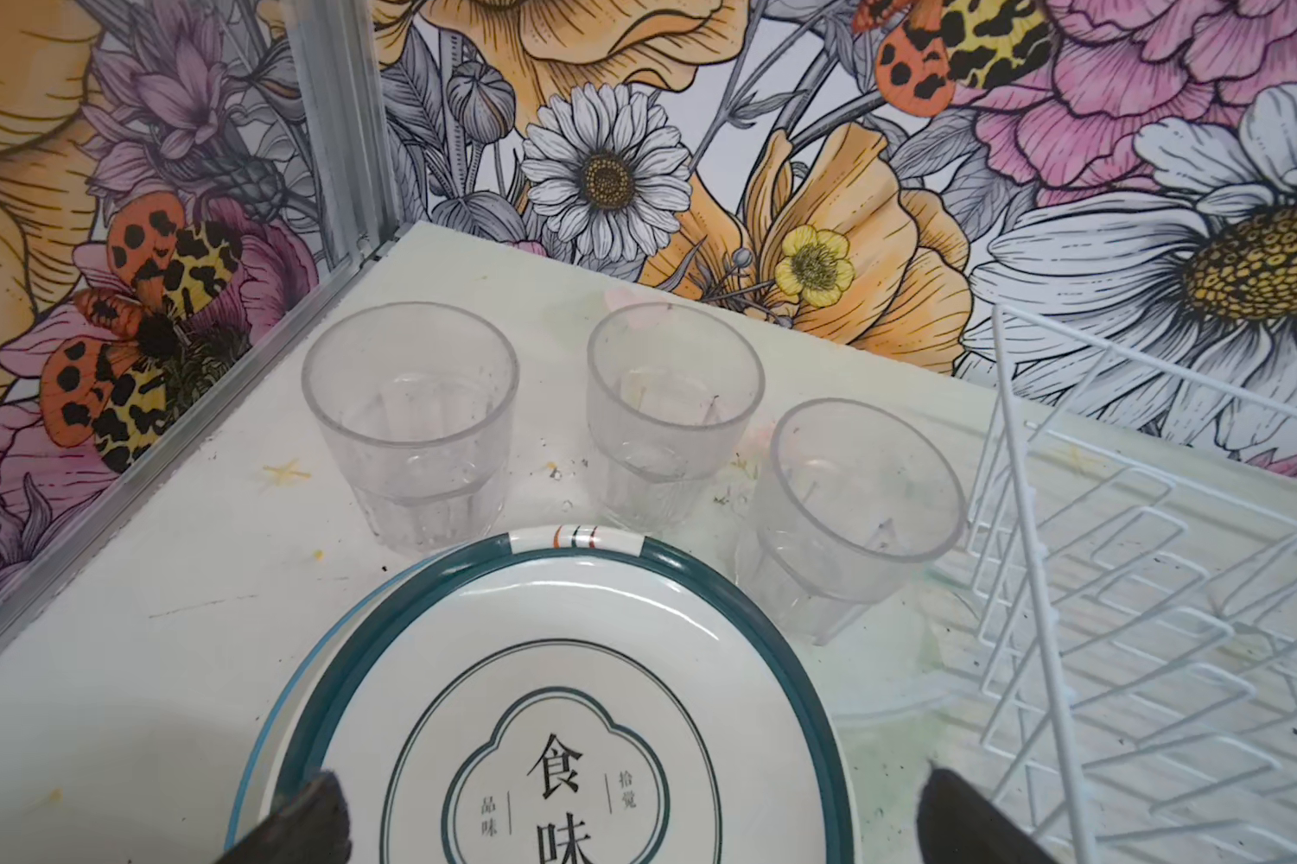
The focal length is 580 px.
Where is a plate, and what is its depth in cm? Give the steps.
Location: (556, 710)
Edge pixels: (244, 774), (844, 766)
Span in the image = √((844 - 244)² + (774 - 766)²) = 600 px
True span ≈ 21.3 cm
Depth = focal length × true span / span in the image = 580 × 21.3 / 600 = 20.6 cm
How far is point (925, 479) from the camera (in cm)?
26.3
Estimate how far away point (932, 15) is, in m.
0.332
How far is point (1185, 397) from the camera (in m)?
0.448
